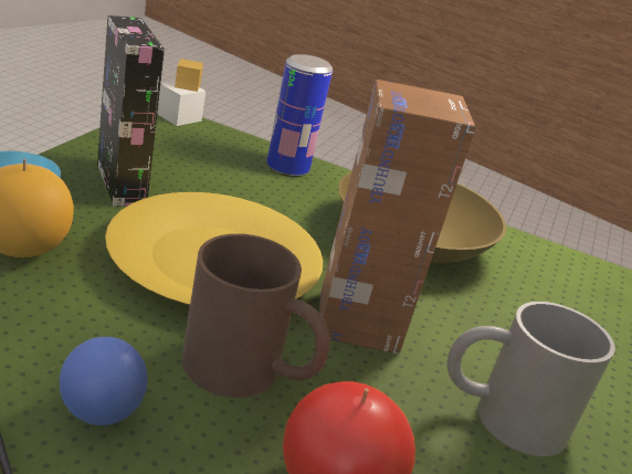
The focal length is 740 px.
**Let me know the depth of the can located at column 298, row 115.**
Depth: 83.2 cm.

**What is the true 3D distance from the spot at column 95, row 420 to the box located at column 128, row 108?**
approx 32.4 cm

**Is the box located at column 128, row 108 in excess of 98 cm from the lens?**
no

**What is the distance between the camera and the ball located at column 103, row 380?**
Around 45.3 cm.

